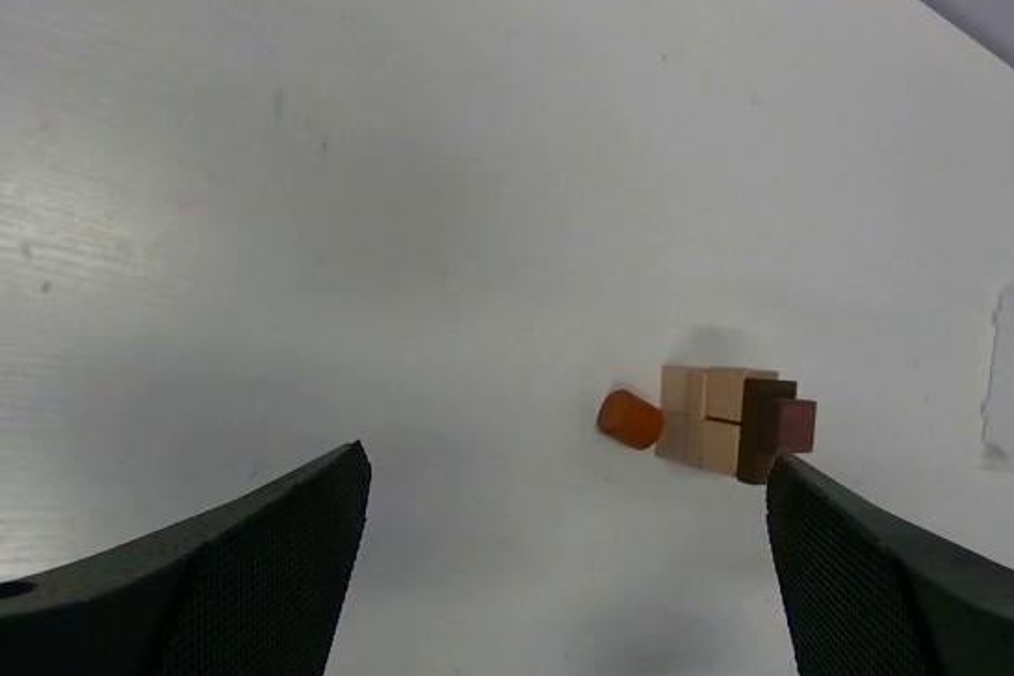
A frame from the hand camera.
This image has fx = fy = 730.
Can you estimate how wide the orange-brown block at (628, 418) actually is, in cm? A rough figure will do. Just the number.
4
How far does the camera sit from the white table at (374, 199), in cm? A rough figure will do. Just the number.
37
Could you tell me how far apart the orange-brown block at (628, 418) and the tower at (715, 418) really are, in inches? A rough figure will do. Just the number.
2
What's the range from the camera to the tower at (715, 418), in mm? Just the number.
437
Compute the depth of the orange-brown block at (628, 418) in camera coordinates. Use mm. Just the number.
435
